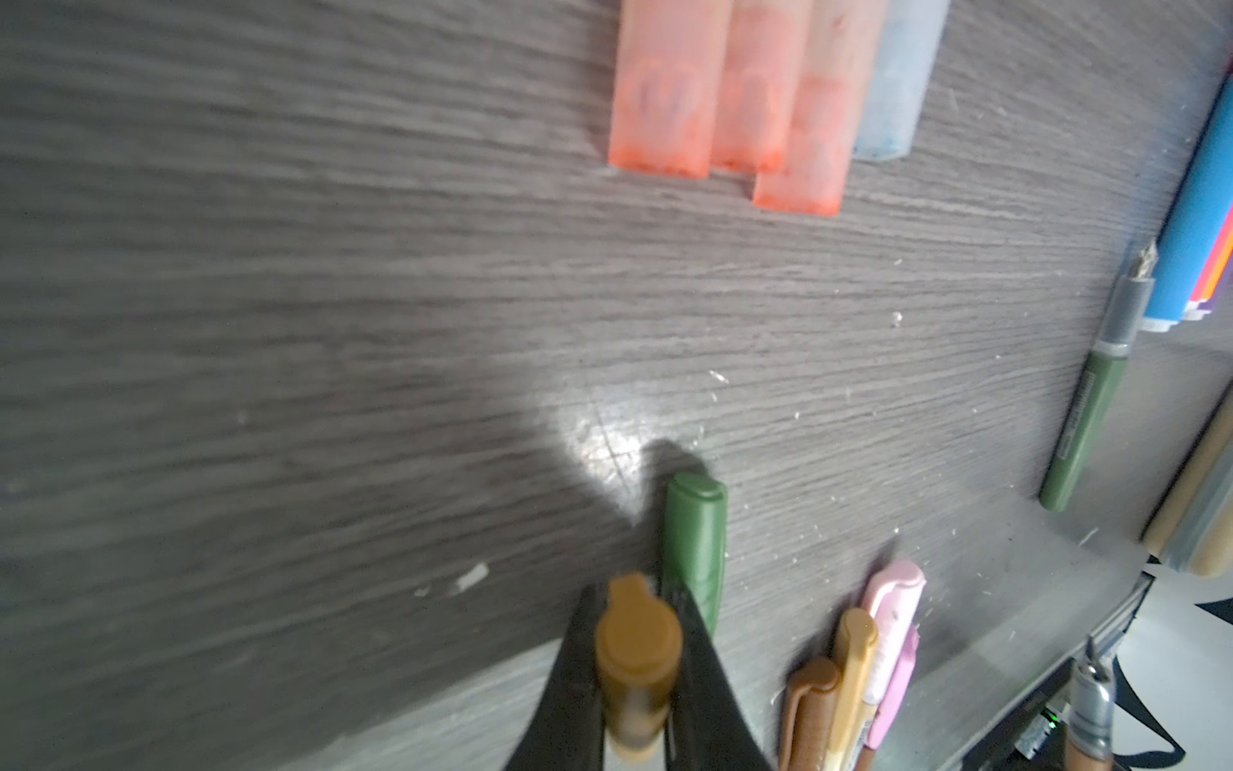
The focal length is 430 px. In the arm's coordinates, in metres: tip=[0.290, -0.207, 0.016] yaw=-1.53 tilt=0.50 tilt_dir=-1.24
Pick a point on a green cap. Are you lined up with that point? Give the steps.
Green cap: at (695, 512)
Where the gripper would land: (613, 594)
Gap right in the image ≈ 0.014 m
Gap up in the image ≈ 0.023 m
Image right, in the arm's axes = (cos(yaw), sin(yaw)) = (cos(-1.53), sin(-1.53)) = (0.041, -0.999)
Image up, in the arm's axes = (-sin(yaw), cos(yaw)) = (0.999, 0.041)
Move = gap right × image right + gap up × image up = 0.014 × (0.041, -0.999) + 0.023 × (0.999, 0.041) = (0.024, -0.013) m
Target = tip + move = (0.290, -0.207) + (0.024, -0.013) = (0.314, -0.220) m
Length of the move = √(0.024² + (-0.013)²) = 0.027 m
Lined up (within 0.02 m)? 0.027 ≥ 0.02, so no
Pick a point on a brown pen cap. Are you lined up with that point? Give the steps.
Brown pen cap: at (811, 697)
Where the gripper would land: (613, 594)
Gap right in the image ≈ 0.070 m
Gap up in the image ≈ -0.069 m
Image right, in the arm's axes = (cos(yaw), sin(yaw)) = (cos(-1.53), sin(-1.53)) = (0.041, -0.999)
Image up, in the arm's axes = (-sin(yaw), cos(yaw)) = (0.999, 0.041)
Move = gap right × image right + gap up × image up = 0.070 × (0.041, -0.999) + (-0.069) × (0.999, 0.041) = (-0.066, -0.073) m
Target = tip + move = (0.290, -0.207) + (-0.066, -0.073) = (0.224, -0.280) m
Length of the move = √((-0.066)² + (-0.073)²) = 0.098 m
Lined up (within 0.02 m)? 0.098 ≥ 0.02, so no
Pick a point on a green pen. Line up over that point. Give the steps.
Green pen: at (1132, 293)
Where the gripper would land: (613, 594)
Gap right in the image ≈ 0.235 m
Gap up in the image ≈ 0.048 m
Image right, in the arm's axes = (cos(yaw), sin(yaw)) = (cos(-1.53), sin(-1.53)) = (0.041, -0.999)
Image up, in the arm's axes = (-sin(yaw), cos(yaw)) = (0.999, 0.041)
Move = gap right × image right + gap up × image up = 0.235 × (0.041, -0.999) + 0.048 × (0.999, 0.041) = (0.058, -0.233) m
Target = tip + move = (0.290, -0.207) + (0.058, -0.233) = (0.348, -0.440) m
Length of the move = √(0.058² + (-0.233)²) = 0.240 m
Lined up to begin with (within 0.02 m)? 0.240 ≥ 0.02, so no
